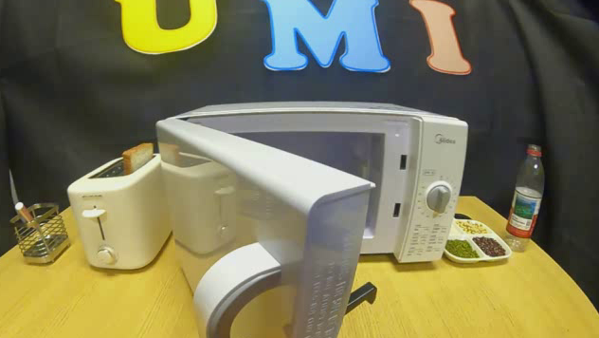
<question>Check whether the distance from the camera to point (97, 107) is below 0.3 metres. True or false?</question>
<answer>false</answer>
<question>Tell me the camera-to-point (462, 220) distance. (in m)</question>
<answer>0.588 metres</answer>
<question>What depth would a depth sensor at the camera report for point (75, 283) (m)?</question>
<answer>0.362 metres</answer>
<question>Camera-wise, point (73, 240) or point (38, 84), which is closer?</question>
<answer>point (73, 240)</answer>
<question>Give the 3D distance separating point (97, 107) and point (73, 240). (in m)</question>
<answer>0.449 metres</answer>
